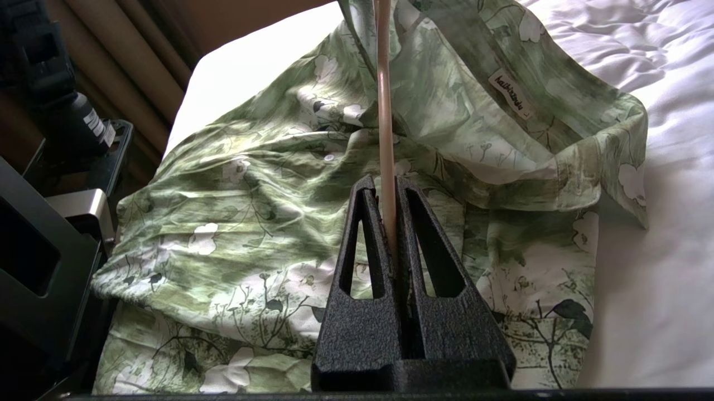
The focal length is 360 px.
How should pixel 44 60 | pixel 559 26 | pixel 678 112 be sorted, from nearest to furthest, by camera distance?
1. pixel 678 112
2. pixel 559 26
3. pixel 44 60

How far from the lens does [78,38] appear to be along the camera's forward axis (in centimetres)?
114.9

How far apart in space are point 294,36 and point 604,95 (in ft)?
1.76

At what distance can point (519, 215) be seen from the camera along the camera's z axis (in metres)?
0.30

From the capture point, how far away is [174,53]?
1.35m

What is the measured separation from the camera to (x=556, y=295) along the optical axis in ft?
0.80

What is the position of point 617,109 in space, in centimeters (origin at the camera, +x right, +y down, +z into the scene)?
(21.2, -7.7, 29.4)

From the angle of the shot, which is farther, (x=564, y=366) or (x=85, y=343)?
(x=85, y=343)

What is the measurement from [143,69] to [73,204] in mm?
965

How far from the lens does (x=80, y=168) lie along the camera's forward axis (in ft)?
2.00

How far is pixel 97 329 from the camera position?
1.488 feet

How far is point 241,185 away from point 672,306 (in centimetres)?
40.5

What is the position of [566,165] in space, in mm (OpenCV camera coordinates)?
(147, -27, 256)

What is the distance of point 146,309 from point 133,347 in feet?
0.12

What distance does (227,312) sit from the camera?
0.31 meters

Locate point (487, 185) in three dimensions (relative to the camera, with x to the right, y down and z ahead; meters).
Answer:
(0.109, -0.015, 0.306)

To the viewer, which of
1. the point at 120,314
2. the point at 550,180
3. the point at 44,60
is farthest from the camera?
the point at 44,60

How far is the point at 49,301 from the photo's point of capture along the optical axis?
39.2cm

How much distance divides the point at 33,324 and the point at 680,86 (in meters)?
0.68

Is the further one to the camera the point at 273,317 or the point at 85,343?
the point at 85,343

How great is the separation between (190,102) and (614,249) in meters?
0.69

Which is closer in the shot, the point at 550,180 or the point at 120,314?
the point at 550,180

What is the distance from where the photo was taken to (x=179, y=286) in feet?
1.21
